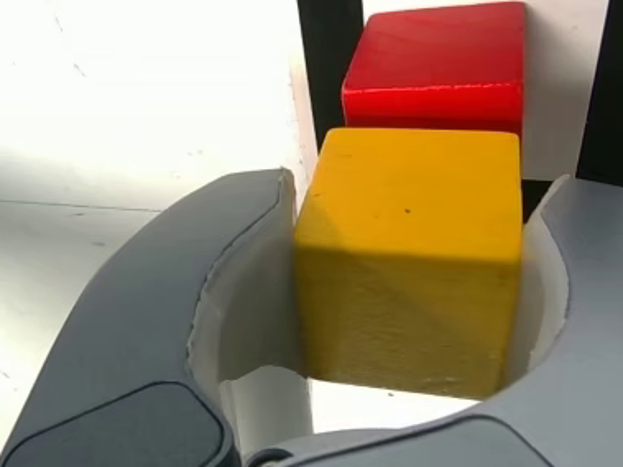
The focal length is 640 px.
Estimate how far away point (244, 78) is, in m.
0.20
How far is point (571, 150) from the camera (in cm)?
18.7
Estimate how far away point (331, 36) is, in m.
0.18
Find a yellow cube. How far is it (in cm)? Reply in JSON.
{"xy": [410, 219], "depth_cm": 11.0}
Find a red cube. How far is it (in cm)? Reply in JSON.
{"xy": [436, 66], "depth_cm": 14.4}
